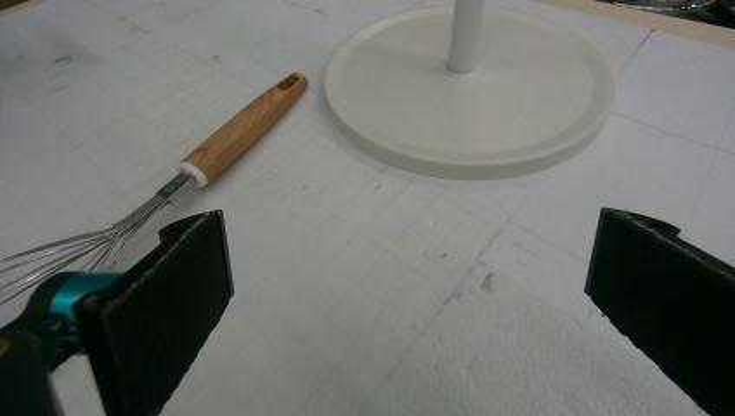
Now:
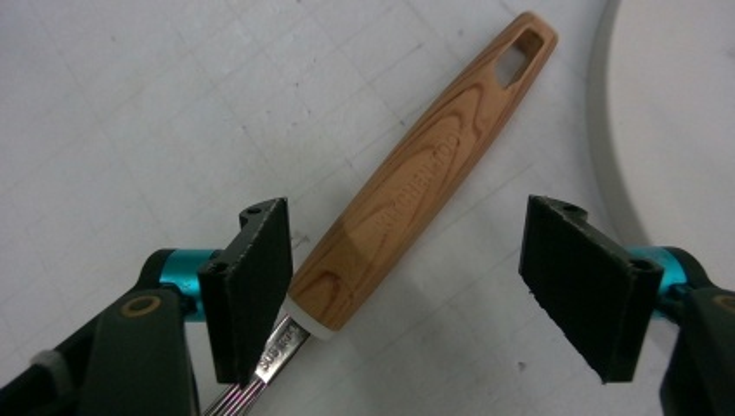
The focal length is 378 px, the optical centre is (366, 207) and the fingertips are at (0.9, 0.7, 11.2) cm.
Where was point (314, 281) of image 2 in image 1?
[194, 153]
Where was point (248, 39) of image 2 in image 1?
[168, 106]
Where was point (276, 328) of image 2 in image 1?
[174, 175]
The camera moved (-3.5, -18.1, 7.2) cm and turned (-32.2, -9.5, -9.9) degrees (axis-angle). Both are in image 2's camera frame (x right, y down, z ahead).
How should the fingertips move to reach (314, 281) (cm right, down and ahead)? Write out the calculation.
Same point in image 1: (194, 153)
Lens distortion: small
Corrected for the turn = (194, 153) rotated by (32.2, 9.5, 9.9) degrees = (261, -134)
Shift in y = -134 - 281 = -415 px
Pixels from centre = -134 - 207 = -341 px
Depth = (focal length × move down - pixels from centre × move ahead) / shift = (378 × (-18.1) - (-341) × 7.2) / (-415) = (-6841.8 - (-2455.2)) / (-415) = -4386.6 / (-415) = 10.6 cm
Right of the camera = (x - centre x) × depth / focal length = (314 - 366) × 10.6 / 378 = -1.5 cm
Down from the camera = (y - centre y) × depth / focal length = (281 - 207) × 10.6 / 378 = 2.1 cm
From the fingertips = (right, down, depth) - fingertips = (-1.5, 2.1, 10.6) - (0.9, 0.7, 11.2) = (-2.4, 1.4, -0.6) cm
Between the fingers? maybe
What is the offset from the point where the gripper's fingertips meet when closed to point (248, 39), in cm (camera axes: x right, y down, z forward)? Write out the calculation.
Same point in image 1: (168, 106)
Lens distortion: small
Corrected for the turn = (168, 106) rotated by (32.2, 9.5, 9.9) degrees = (227, -221)
Shift in y = -221 - 39 = -260 px
Pixels from centre = -221 - 207 = -428 px
Depth = (focal length × move down - pixels from centre × move ahead) / shift = (378 × (-18.1) - (-428) × 7.2) / (-260) = (-6841.8 - (-3081.6)) / (-260) = -3760.2 / (-260) = 14.5 cm
Right of the camera = (x - centre x) × depth / focal length = (248 - 366) × 14.5 / 378 = -4.5 cm
Down from the camera = (y - centre y) × depth / focal length = (39 - 207) × 14.5 / 378 = -6.4 cm
From the fingertips = (right, down, depth) - fingertips = (-4.5, -6.4, 14.5) - (0.9, 0.7, 11.2) = (-5.4, -7.1, 3.3) cm
Between the fingers? no
